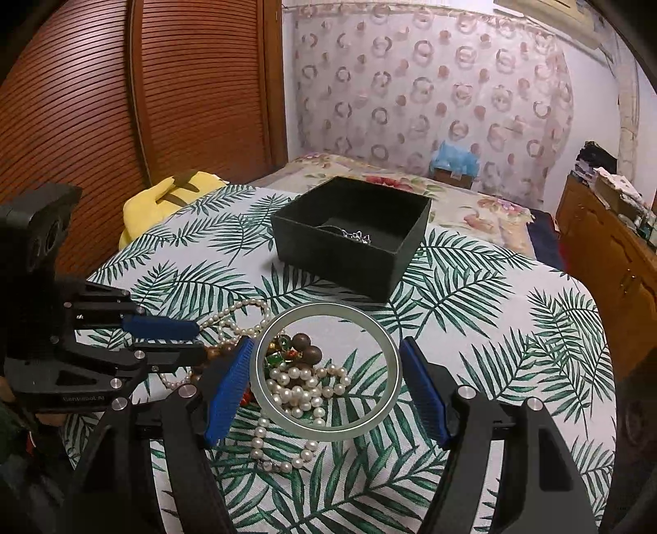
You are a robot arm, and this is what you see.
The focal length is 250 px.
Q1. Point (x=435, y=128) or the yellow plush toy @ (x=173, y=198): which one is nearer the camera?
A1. the yellow plush toy @ (x=173, y=198)

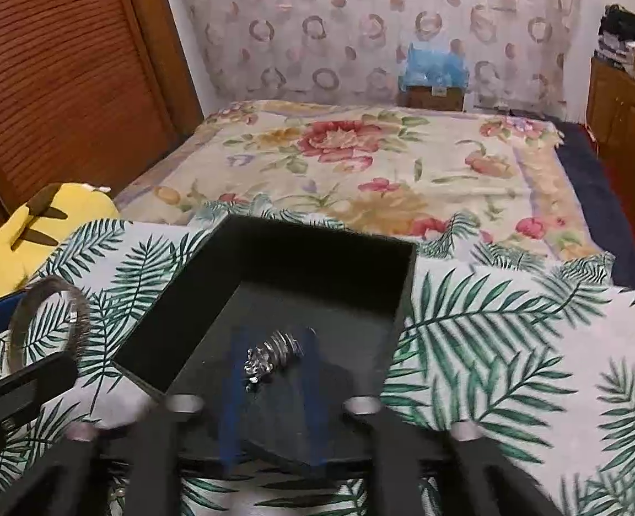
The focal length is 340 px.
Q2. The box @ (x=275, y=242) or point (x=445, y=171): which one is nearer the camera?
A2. the box @ (x=275, y=242)

